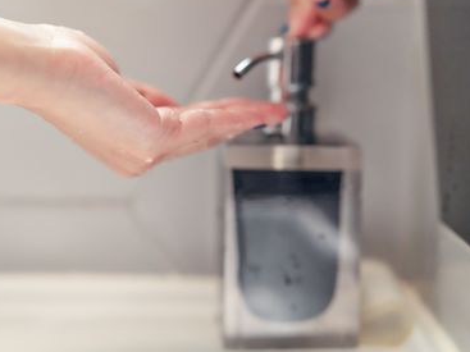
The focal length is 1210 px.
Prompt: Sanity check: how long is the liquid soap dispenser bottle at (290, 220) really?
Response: 7 inches

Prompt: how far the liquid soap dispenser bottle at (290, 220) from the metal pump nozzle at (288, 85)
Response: 3 inches

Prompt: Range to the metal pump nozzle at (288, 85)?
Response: 28 inches

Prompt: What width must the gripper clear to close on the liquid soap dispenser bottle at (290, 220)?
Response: 3 inches

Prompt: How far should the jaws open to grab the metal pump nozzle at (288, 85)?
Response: 2 inches

